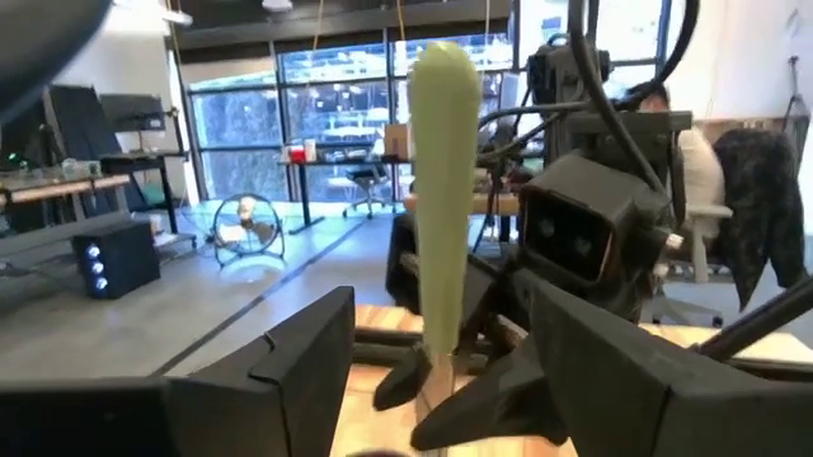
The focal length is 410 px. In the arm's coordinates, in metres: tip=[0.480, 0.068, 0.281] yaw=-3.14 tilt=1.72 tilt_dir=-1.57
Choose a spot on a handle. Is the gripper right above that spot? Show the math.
Handle: at (442, 191)
Spot straight below the gripper: (447, 304)
Gap right in the image ≈ -0.001 m
Gap up in the image ≈ -0.005 m, after correcting for the viewing angle (in raw pixels, the point is above the landing spot)
Image right, in the arm's axes = (cos(yaw), sin(yaw)) = (cos(-3.14), sin(-3.14)) = (-1.000, -0.002)
Image up, in the arm's axes = (-sin(yaw), cos(yaw)) = (0.002, -1.000)
Move = gap right × image right + gap up × image up = -0.001 × (-1.000, -0.002) + (-0.005) × (0.002, -1.000) = (0.001, 0.005) m
Goal = tip + move = (0.480, 0.068) + (0.001, 0.005) = (0.481, 0.073) m
Length of the move = √(0.001² + 0.005²) = 0.005 m
Lined up (within 0.02 m)? 0.005 < 0.02, so yes
